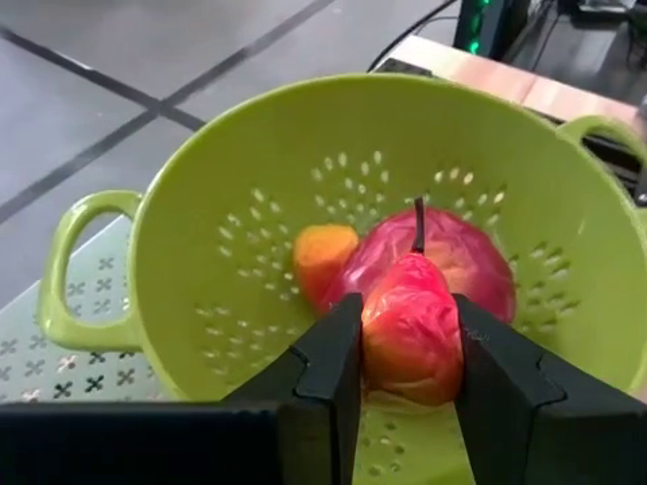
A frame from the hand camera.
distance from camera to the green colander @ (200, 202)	15.6 centimeters
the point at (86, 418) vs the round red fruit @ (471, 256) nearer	the point at (86, 418)
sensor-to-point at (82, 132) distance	199.8 centimeters
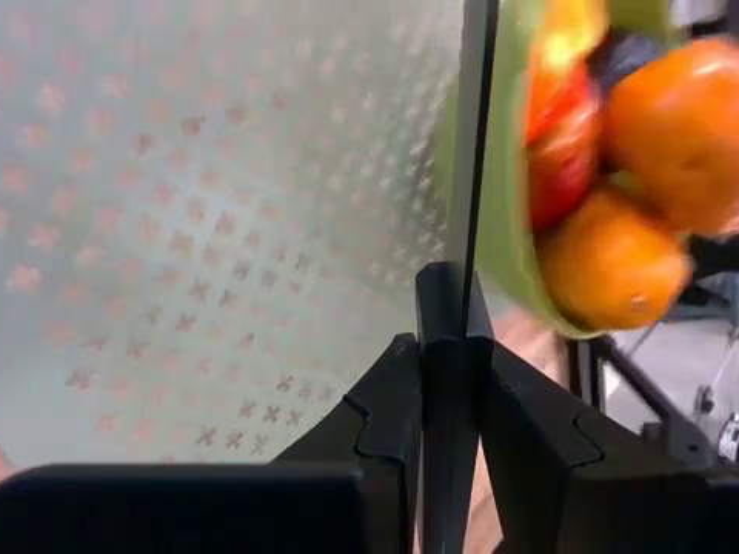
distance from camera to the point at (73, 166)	26.6 centimeters
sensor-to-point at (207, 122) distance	30.6 centimeters
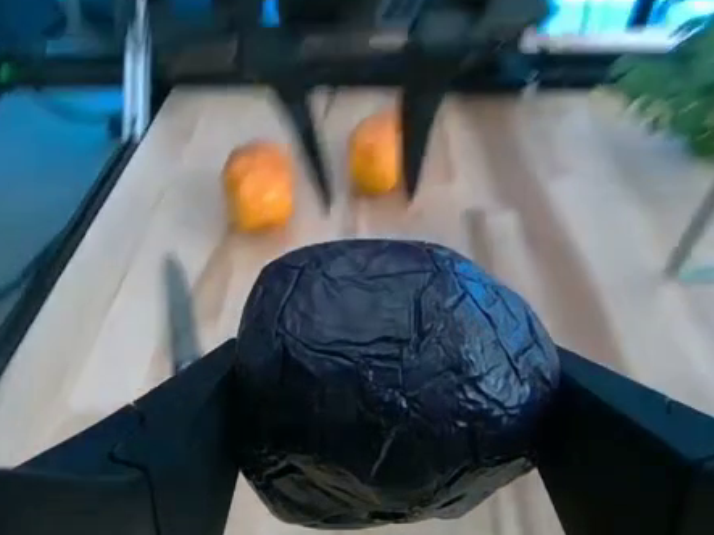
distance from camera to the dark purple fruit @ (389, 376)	7.5 centimeters
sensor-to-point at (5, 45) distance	63.7 centimeters
